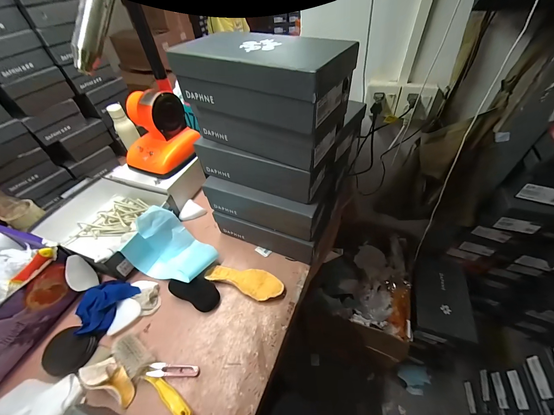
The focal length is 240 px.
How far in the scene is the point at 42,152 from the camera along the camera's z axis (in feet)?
2.609

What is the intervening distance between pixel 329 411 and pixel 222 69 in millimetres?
1284

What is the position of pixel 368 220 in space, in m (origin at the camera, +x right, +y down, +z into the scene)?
(0.378, 0.054, 0.990)

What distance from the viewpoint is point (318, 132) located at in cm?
39.9

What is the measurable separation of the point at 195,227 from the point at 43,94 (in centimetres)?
63.1

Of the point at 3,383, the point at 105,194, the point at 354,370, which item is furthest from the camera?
the point at 354,370

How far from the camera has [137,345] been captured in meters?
0.509

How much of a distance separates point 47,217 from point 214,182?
532 mm

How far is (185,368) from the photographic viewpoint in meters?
0.498

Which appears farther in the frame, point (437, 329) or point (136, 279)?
point (437, 329)

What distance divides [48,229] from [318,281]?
895 mm

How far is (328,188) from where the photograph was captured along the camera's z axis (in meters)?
0.627

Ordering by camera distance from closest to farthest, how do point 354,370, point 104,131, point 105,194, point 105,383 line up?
point 105,383 < point 105,194 < point 104,131 < point 354,370

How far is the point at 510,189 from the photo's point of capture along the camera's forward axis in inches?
26.33

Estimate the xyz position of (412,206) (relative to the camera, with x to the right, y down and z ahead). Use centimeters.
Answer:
(48.4, -0.4, 85.2)

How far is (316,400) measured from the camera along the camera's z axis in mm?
1020

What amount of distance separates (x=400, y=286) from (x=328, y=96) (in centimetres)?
77.7

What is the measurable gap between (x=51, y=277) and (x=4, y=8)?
720 millimetres

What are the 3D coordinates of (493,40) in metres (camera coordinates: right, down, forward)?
(0.487, -0.375, 0.536)

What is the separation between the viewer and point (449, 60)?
57.6 cm

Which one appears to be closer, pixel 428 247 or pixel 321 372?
pixel 428 247

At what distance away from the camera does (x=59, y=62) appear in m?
0.752

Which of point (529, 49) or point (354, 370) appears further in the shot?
point (354, 370)
